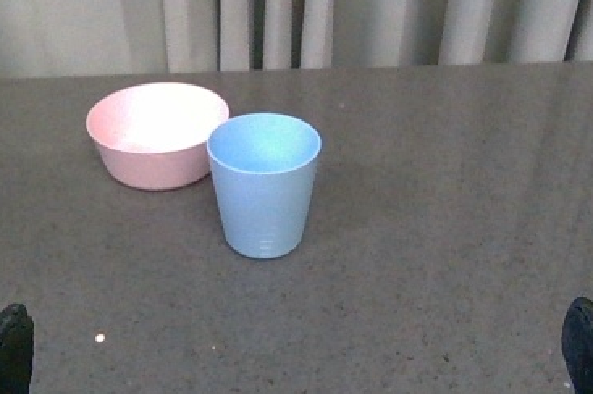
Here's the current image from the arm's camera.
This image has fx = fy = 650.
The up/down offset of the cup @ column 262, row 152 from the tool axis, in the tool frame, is 15.0 centimetres down.
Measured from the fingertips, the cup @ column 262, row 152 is 37.0 centimetres away.
